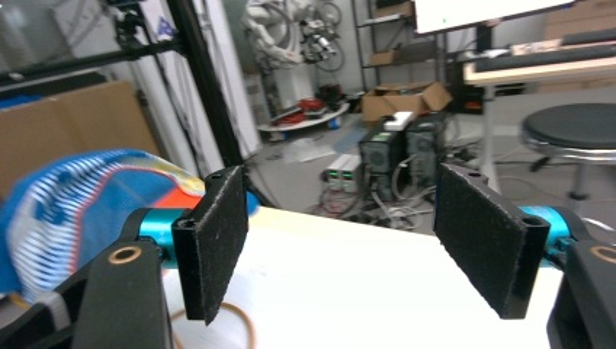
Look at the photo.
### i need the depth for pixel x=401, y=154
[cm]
approximately 166.9 cm

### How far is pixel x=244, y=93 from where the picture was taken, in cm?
approximately 243.7 cm

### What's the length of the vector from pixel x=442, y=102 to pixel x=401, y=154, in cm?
approximately 108.3 cm

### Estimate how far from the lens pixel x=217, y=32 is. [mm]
approximately 2208 mm

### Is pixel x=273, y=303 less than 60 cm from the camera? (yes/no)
yes

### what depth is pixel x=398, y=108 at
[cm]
approximately 246.5 cm

